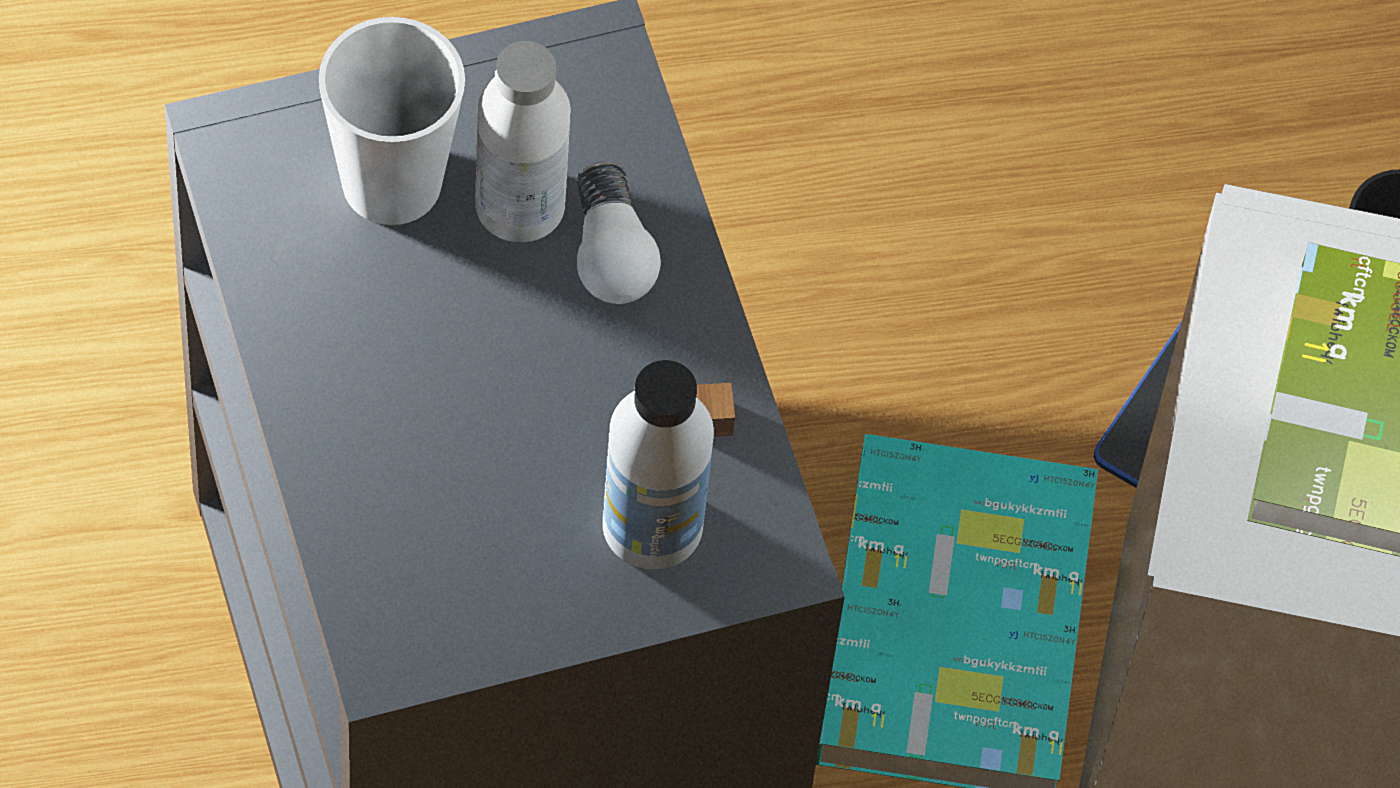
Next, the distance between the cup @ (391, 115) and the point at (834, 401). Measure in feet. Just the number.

1.8

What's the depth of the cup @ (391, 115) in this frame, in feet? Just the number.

9.1

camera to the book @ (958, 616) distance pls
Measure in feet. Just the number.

10.3

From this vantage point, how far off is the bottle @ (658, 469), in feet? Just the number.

8.5

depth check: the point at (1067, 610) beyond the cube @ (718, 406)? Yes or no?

yes

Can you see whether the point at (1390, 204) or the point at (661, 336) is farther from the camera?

point at (1390, 204)

